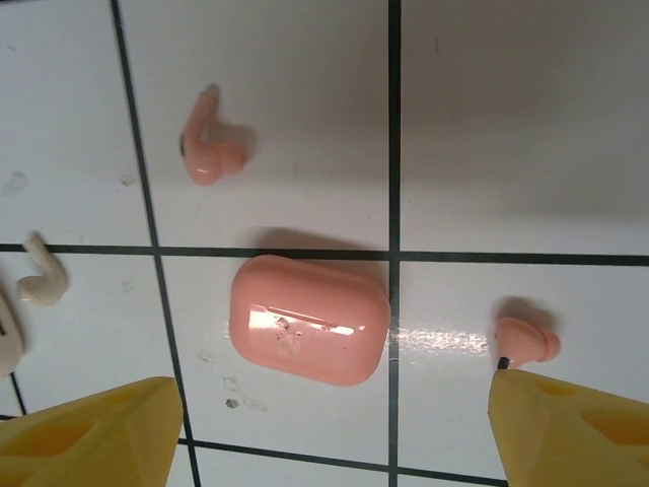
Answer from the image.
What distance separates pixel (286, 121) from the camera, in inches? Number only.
5.6
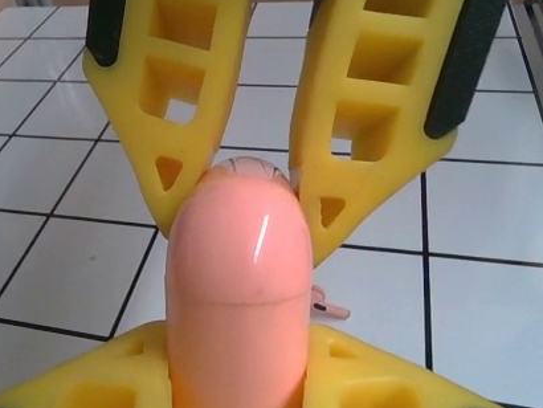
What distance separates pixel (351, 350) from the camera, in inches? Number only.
3.2
